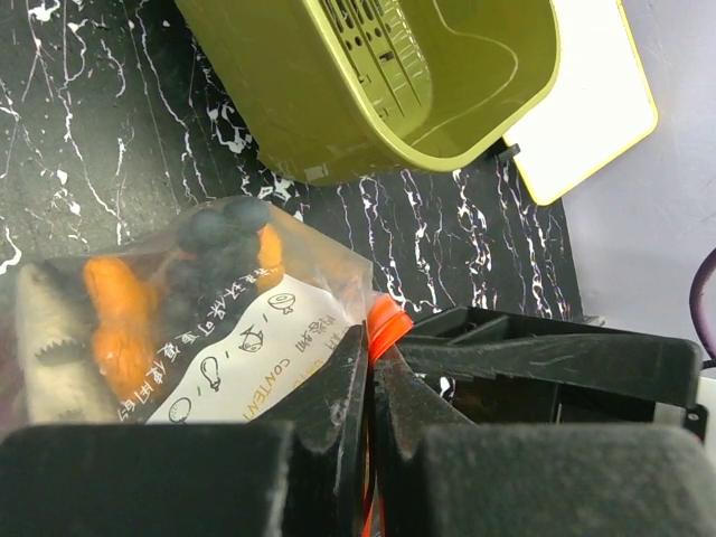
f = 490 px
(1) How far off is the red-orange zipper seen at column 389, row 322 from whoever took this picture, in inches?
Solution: approximately 5.0 in
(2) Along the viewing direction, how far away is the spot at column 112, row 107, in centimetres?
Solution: approximately 35.1 cm
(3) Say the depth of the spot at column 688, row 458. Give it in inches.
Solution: approximately 1.3 in
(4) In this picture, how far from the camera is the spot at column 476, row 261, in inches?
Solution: approximately 23.8 in
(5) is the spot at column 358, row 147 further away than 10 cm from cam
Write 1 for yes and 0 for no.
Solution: 1
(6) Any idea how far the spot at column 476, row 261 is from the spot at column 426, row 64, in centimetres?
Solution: approximately 23.9 cm
